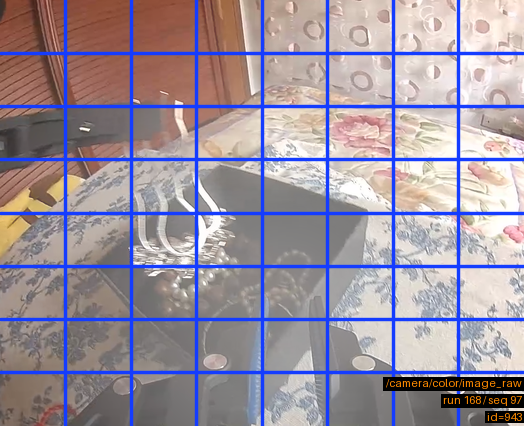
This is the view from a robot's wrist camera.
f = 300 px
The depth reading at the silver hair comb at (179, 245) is 16.3 cm.
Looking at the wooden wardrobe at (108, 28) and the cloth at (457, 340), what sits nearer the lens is the cloth.
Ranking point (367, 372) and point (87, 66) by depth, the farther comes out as point (87, 66).
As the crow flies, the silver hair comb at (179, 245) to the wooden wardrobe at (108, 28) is 96.5 cm.
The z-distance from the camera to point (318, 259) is 20.9 cm.
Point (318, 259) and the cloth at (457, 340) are 11.5 cm apart.
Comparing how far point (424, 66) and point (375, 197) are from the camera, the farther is point (424, 66).
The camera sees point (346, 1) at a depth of 149.2 cm.
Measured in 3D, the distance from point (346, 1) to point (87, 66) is 158.2 cm.
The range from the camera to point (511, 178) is 69.8 cm.
